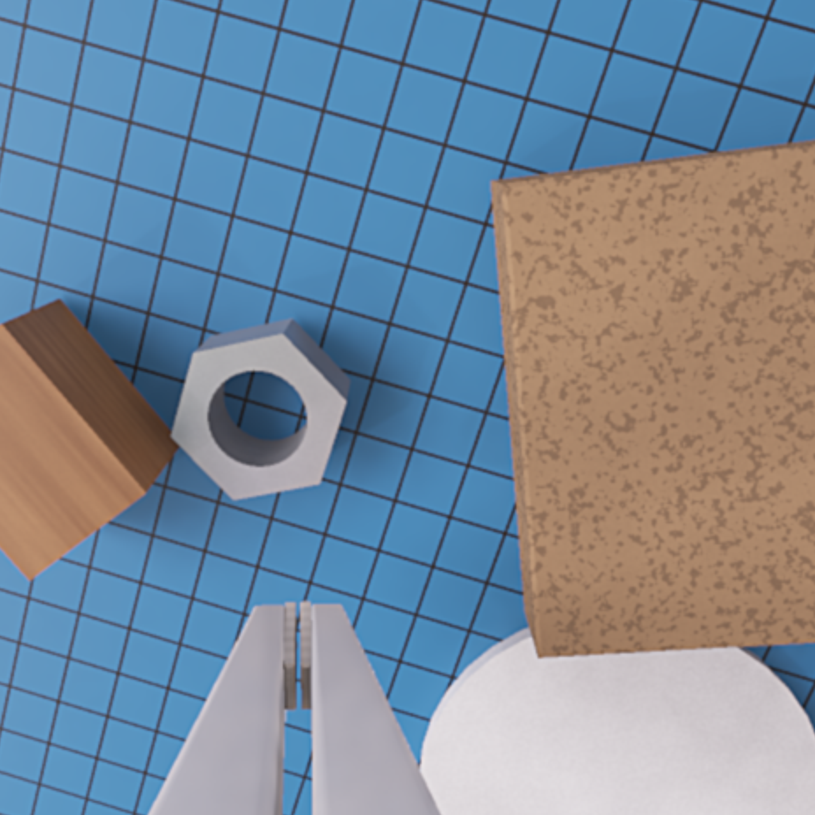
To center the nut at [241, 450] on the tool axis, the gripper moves 12 mm to the left and 23 mm up.
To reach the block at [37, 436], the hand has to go left.
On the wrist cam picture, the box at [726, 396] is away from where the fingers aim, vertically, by 42 mm up.
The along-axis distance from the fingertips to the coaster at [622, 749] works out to 20 mm.
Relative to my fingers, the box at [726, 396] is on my right.
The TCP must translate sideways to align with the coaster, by 74 mm to the right.
